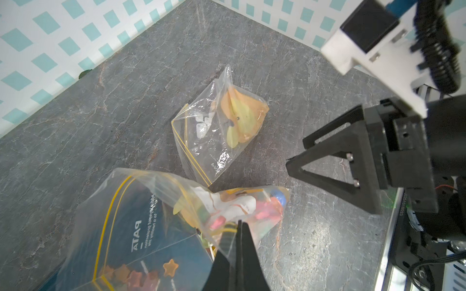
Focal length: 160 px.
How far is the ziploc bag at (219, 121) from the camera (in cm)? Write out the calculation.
True size ≈ 19.7 cm
Edge pixels: (181, 161), (249, 91)
Apparent size = √((249 - 181)² + (161 - 91)²) = 98 px
Distance = focal length · true size / apparent size = 160 · 19.7 / 98 = 32.2 cm
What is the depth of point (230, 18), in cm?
49.8
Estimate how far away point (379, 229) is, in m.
0.282
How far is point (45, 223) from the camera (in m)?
0.274
